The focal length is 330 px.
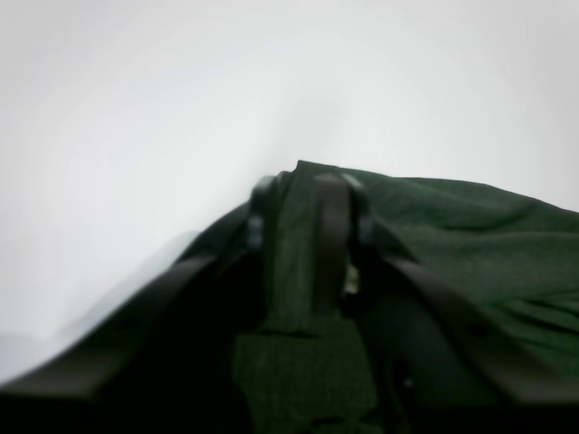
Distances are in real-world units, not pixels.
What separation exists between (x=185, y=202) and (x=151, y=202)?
0.051 feet

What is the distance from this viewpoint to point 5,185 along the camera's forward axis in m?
0.147

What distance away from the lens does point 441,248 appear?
18.6 centimetres

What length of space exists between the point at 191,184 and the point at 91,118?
0.054 m

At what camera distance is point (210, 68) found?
0.587ft

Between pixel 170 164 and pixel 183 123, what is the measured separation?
23 mm

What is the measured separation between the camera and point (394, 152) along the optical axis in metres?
0.200

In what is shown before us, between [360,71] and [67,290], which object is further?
[360,71]

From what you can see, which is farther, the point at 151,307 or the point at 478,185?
the point at 478,185

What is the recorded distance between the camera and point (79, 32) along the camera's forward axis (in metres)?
0.165

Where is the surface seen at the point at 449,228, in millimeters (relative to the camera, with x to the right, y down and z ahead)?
(95, 7, 189)

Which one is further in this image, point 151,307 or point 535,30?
point 535,30

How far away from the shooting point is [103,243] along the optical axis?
0.502 ft

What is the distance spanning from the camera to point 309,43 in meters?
0.197

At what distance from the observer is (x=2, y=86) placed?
0.502 feet

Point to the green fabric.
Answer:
[518,264]

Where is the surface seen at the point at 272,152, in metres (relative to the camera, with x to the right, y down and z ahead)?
(-0.009, -0.035, 0.180)

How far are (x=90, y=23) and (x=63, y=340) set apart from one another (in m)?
0.150
